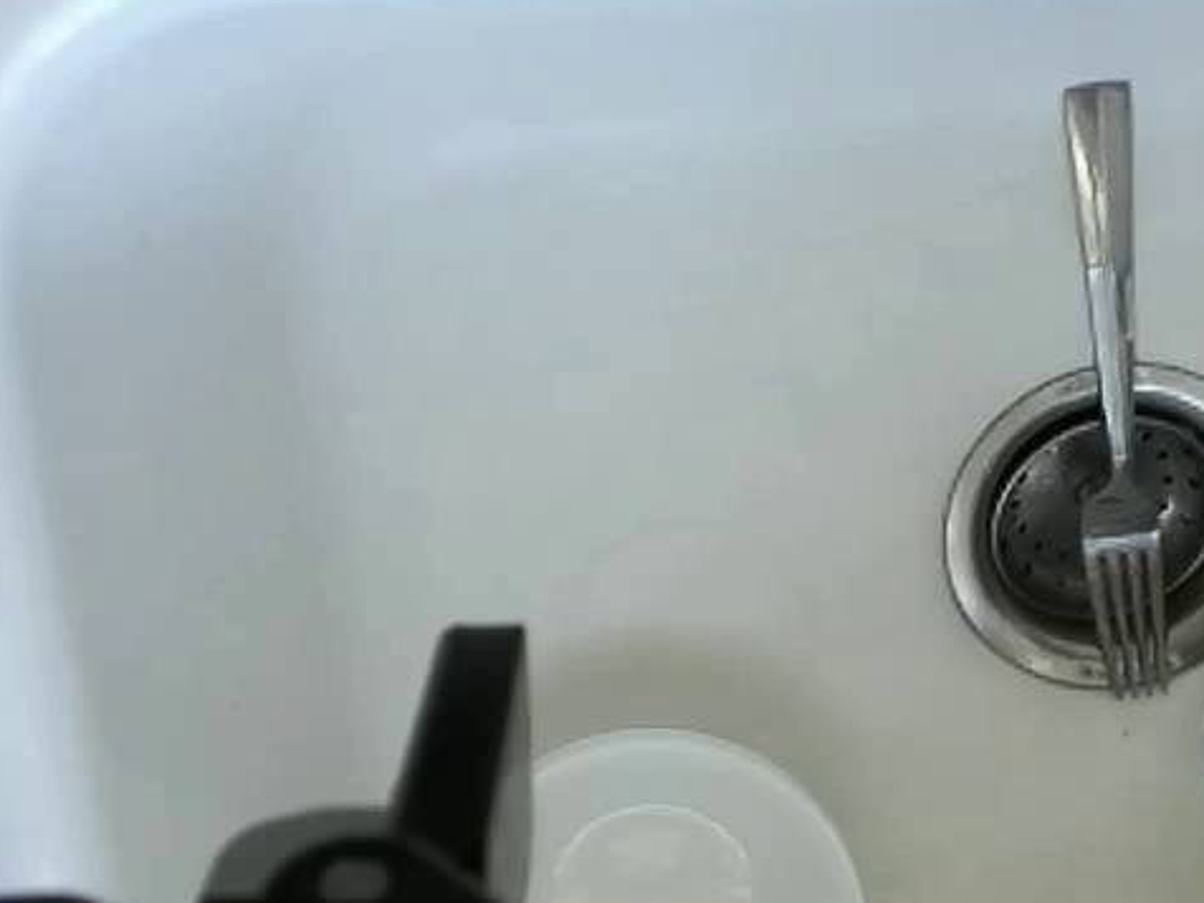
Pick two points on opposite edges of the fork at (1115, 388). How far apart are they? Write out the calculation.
Actual span ≈ 19.8 cm
Edges: (1102, 82), (1129, 696)
Span in pixels = √((1129 − 1102)² + (696 − 82)²) = 615 px
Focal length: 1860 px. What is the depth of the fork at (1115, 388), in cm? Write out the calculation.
Depth = focal length × actual span ÷ span in pixels = 1860 × 19.8 ÷ 615 = 59.9 cm
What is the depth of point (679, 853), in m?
0.608
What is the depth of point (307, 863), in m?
0.116
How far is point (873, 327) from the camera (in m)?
0.566
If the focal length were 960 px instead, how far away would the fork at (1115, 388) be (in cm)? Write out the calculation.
Depth = focal length × actual span ÷ span in pixels = 960 × 19.8 ÷ 615 = 30.9 cm
